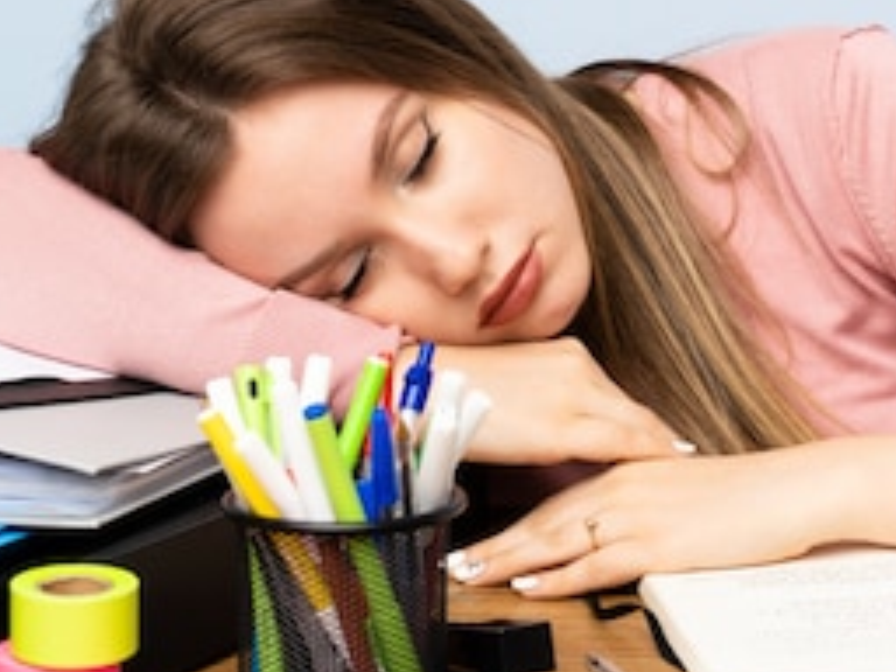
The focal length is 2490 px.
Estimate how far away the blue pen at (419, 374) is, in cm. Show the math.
Edges: (427, 342), (409, 412)
Actual size parallel to the image plane ≈ 2.7 cm
Apparent size = √((427 − 409)² + (412 − 342)²) = 72 px
Depth = focal length × actual size ÷ apparent size = 2490 × 2.7 ÷ 72 = 93.4 cm
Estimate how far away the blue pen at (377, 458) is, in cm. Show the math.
Edges: (374, 409), (383, 522)
Actual size parallel to the image plane ≈ 4.2 cm
Apparent size = √((383 − 374)² + (522 − 409)²) = 113 px
Depth = focal length × actual size ÷ apparent size = 2490 × 4.2 ÷ 113 = 92.5 cm
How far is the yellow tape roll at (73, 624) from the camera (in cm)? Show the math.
Edges: (8, 617), (140, 617)
Actual size parallel to the image plane ≈ 4.8 cm
Apparent size = 140 − 8 = 132 px
Depth = focal length × actual size ÷ apparent size = 2490 × 4.8 ÷ 132 = 90.5 cm
